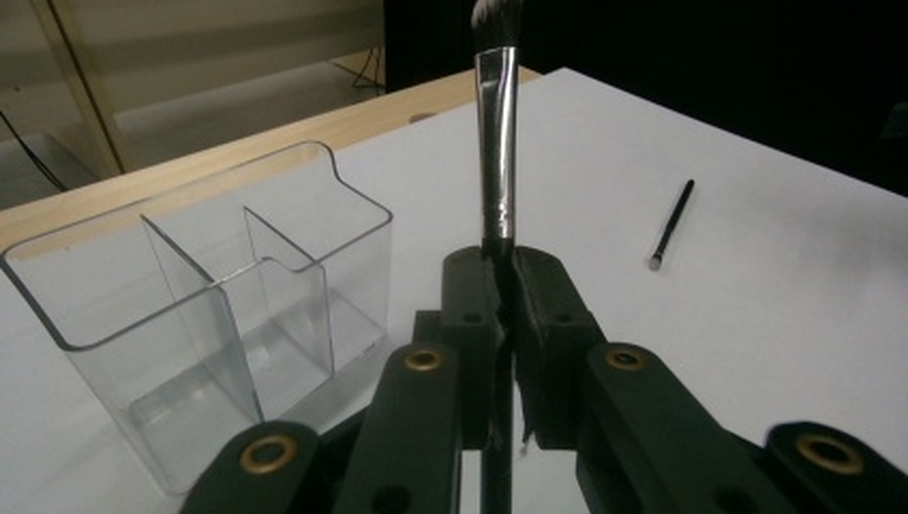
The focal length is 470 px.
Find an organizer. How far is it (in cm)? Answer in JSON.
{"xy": [206, 294], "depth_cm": 14.8}
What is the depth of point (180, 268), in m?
0.170
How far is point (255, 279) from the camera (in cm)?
16.3
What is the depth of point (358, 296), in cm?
22.1
